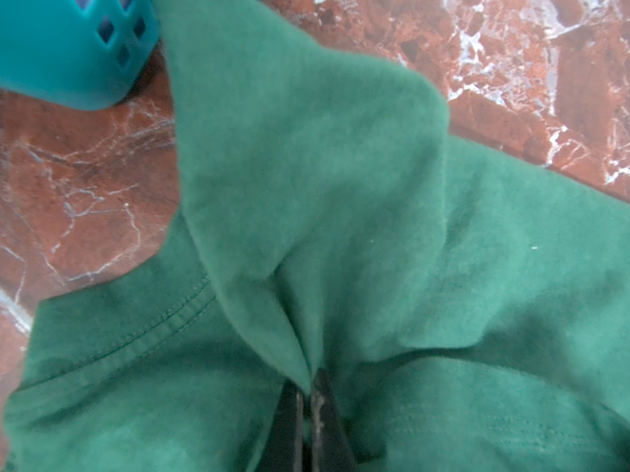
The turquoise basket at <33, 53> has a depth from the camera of 59 millimeters.
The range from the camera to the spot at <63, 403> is 91 millimeters.
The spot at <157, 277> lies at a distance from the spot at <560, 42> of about 210 millimeters.
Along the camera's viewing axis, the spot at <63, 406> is 91 millimeters out.
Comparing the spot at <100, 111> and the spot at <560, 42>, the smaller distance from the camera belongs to the spot at <100, 111>.
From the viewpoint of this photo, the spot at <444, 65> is 123 millimeters away.
